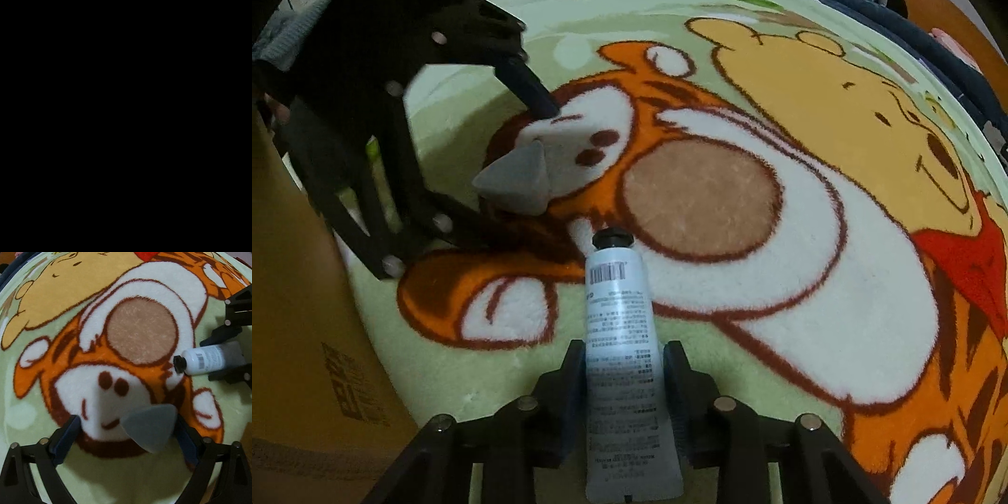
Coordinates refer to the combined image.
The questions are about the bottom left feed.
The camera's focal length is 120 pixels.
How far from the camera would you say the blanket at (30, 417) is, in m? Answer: about 0.100 m
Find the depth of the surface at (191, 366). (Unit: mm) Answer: about 91 mm
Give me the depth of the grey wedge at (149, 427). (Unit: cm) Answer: about 8.1 cm
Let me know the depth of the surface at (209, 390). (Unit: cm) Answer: about 9.5 cm
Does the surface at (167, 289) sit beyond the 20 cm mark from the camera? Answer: no
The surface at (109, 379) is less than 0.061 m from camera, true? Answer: no
